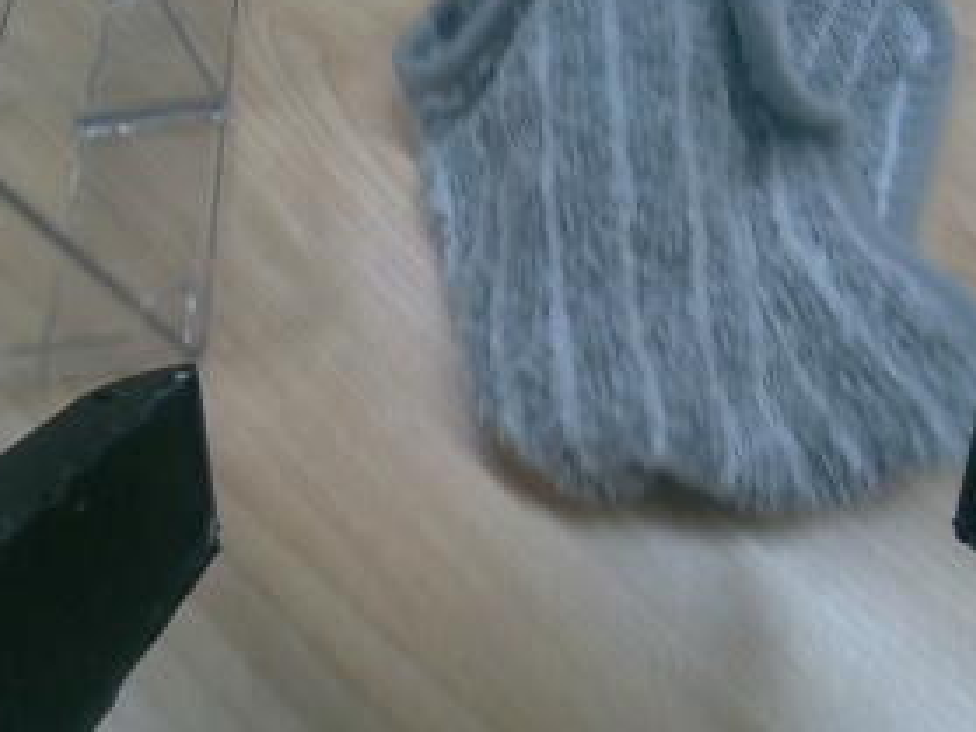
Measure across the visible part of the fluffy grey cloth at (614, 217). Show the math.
Actual span ≈ 12.3 cm
Edges: (446, 247), (925, 163)
Span in pixels = sqrt((925 - 446)^2 + (247 - 163)^2) = 486 px
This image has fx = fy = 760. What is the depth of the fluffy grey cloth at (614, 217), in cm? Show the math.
Depth = focal length * actual span / span in pixels = 760 * 12.3 / 486 = 19.2 cm
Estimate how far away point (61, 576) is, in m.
0.062
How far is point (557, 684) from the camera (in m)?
0.149
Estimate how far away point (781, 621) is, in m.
0.151
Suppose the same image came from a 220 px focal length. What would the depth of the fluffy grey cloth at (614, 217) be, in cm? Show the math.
Depth = focal length * actual span / span in pixels = 220 * 12.3 / 486 = 5.6 cm
